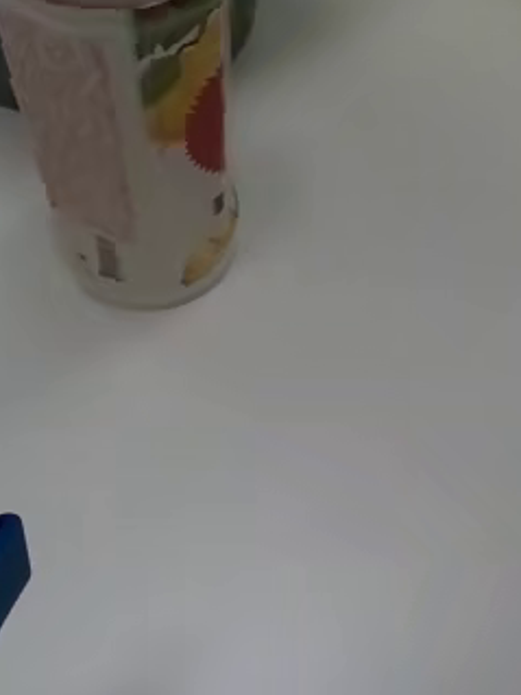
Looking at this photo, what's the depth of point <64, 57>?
Estimated at 22.0 centimeters.
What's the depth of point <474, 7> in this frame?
40.6 centimeters, roughly.
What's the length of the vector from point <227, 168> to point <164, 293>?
About 5.5 centimeters.
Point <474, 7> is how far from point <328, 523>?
Estimated: 26.8 centimeters.
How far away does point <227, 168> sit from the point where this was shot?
About 29.1 centimeters from the camera.
